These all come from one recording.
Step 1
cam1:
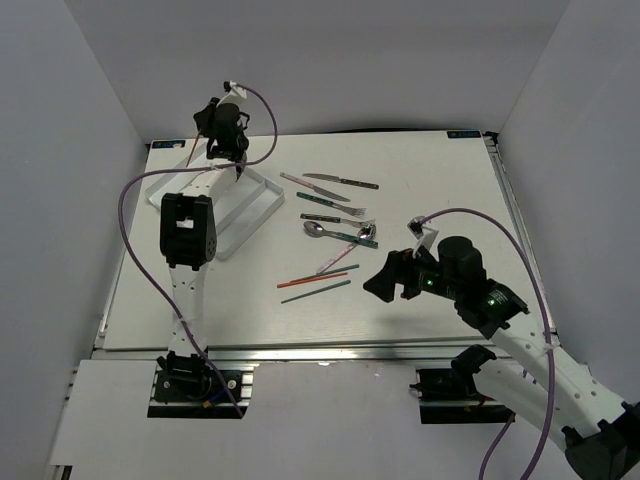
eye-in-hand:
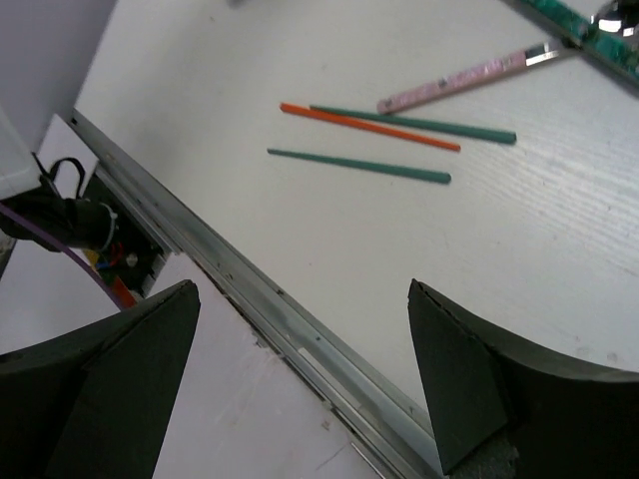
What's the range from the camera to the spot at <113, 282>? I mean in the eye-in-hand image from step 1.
approximately 52 centimetres
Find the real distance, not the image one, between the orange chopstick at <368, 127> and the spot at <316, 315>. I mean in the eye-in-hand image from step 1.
approximately 17 centimetres
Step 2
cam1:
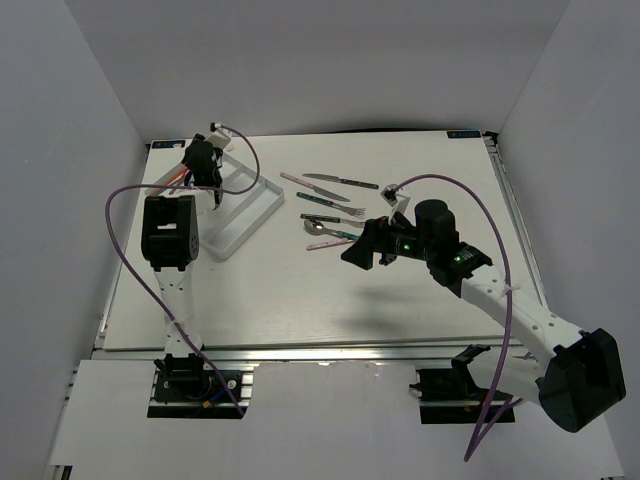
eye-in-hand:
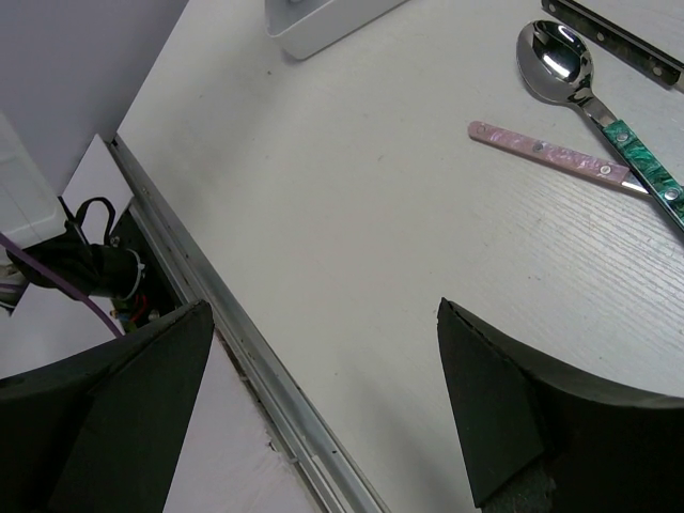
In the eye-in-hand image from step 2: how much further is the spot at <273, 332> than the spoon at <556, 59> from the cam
approximately 12 centimetres
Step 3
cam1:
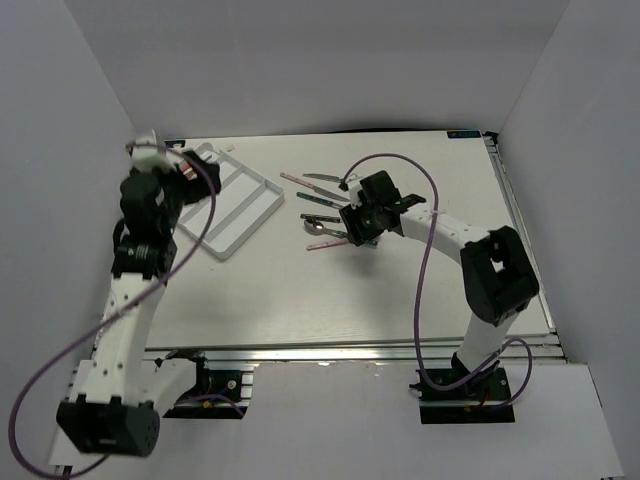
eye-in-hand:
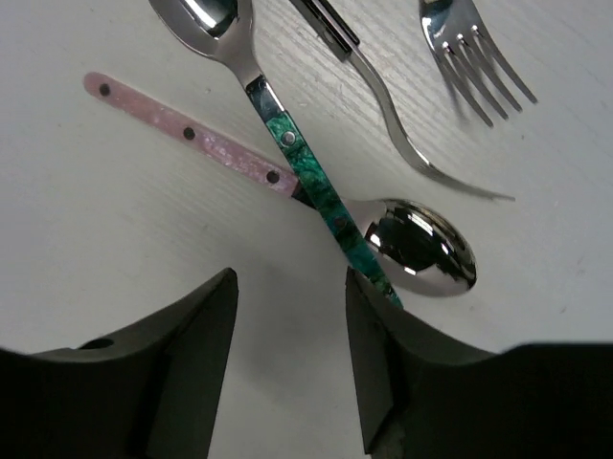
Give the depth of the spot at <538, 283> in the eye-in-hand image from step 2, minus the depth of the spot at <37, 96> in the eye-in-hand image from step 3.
9 centimetres
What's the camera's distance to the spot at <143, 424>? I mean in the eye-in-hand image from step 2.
approximately 10 centimetres
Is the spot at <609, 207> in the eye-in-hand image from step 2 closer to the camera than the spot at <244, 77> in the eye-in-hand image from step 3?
nope
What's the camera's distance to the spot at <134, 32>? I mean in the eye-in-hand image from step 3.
approximately 18 centimetres
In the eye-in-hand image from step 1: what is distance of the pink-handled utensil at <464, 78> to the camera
approximately 30 centimetres
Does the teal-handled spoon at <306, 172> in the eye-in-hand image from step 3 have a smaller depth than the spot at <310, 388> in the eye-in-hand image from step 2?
yep
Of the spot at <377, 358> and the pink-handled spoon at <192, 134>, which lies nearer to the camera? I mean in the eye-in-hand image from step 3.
the spot at <377, 358>
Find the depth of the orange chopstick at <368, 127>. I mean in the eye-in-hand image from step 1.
approximately 34 centimetres
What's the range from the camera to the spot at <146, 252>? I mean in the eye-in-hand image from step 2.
approximately 54 centimetres
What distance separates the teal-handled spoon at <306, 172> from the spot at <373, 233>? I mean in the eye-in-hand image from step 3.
approximately 4 centimetres
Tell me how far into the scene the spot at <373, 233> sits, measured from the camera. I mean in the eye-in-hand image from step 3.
approximately 19 centimetres
